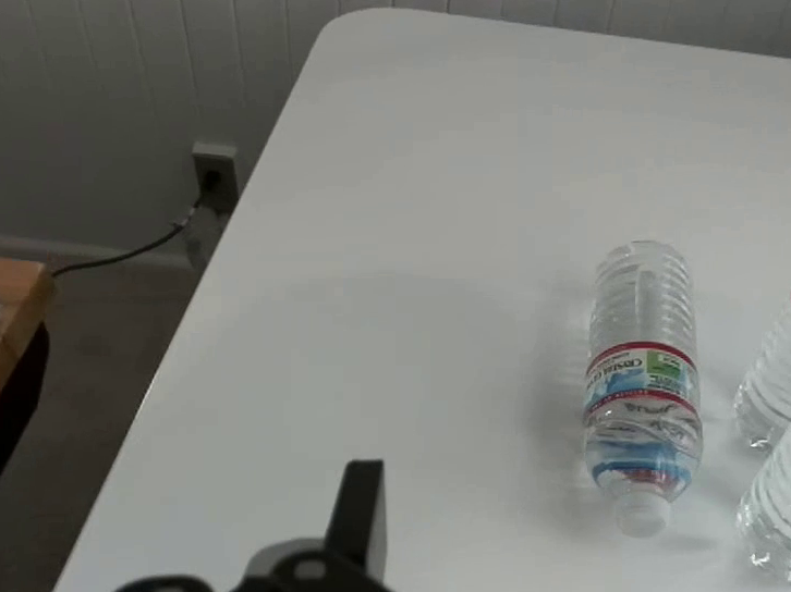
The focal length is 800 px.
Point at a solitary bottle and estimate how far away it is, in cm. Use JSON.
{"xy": [644, 439], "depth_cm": 40.4}
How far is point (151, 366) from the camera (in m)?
1.44
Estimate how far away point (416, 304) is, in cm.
53.1
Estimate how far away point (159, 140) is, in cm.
135.6
